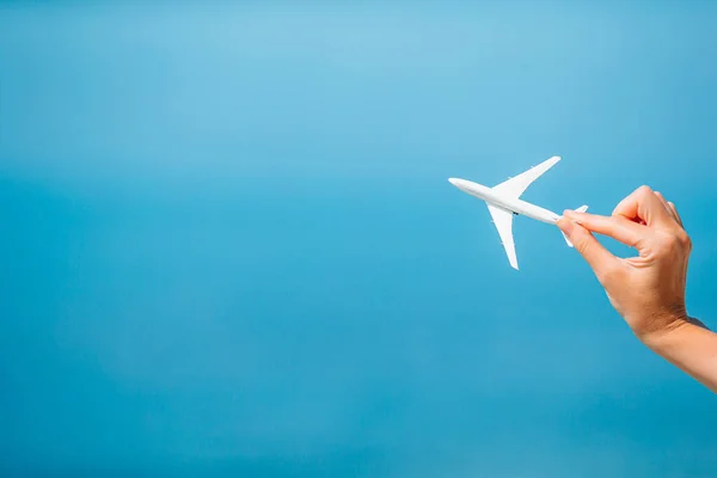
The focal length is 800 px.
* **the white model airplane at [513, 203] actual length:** 12.0 cm
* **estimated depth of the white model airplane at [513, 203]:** 67.5 cm
